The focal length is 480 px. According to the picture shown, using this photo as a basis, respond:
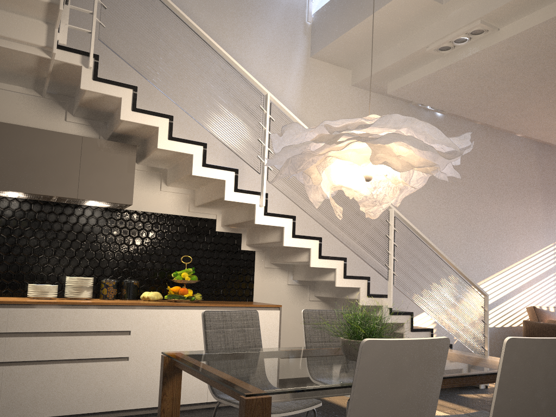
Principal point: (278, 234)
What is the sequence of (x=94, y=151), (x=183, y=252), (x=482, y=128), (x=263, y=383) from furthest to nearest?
(x=482, y=128)
(x=183, y=252)
(x=94, y=151)
(x=263, y=383)

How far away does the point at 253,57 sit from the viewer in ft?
17.3

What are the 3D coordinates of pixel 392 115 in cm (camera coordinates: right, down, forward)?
(51, -53, 213)

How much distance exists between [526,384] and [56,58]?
138 inches

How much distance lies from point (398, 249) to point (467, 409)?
5.31 ft

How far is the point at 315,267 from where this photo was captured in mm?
4931

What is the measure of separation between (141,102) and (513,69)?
12.6ft

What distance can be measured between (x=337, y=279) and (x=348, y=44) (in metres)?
2.65

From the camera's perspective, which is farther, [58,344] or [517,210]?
[517,210]

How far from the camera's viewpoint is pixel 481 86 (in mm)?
5499

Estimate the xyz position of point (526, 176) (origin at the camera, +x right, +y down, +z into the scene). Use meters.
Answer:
(3.92, -0.92, 7.59)

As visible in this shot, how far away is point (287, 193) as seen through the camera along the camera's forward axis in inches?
167

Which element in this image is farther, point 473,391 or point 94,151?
point 473,391

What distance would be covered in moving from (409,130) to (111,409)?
3.01 meters

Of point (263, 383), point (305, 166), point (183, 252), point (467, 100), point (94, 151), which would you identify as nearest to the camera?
point (263, 383)

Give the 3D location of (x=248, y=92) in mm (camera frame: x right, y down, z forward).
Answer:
(-253, -1219, 4117)

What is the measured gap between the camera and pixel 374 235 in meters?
4.72

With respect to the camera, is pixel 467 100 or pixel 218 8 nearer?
pixel 218 8

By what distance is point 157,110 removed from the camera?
468 cm

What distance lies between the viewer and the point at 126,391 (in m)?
3.78

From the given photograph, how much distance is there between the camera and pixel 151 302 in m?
4.02

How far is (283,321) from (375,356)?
11.9 ft

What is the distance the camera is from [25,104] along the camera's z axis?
411 centimetres
